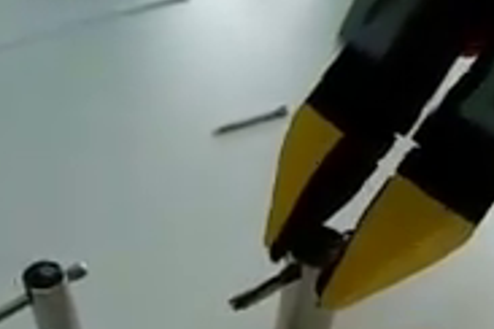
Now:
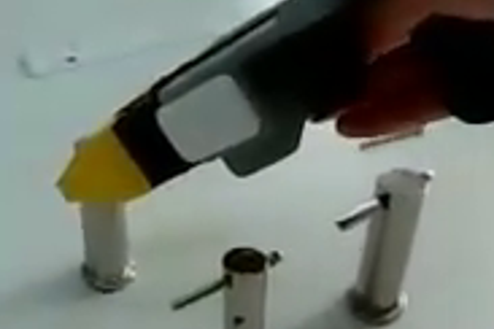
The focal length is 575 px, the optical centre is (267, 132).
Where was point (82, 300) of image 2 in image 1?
out of view
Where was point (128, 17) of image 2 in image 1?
out of view
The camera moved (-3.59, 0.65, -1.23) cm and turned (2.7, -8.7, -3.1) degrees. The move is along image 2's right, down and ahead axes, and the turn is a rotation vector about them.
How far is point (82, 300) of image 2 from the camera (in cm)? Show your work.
In image 1: out of view, so can't triangulate
Depth by eye: about 23.4 cm
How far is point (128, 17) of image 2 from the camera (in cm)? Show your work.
In image 1: out of view, so can't triangulate
Depth by eye: about 57.6 cm
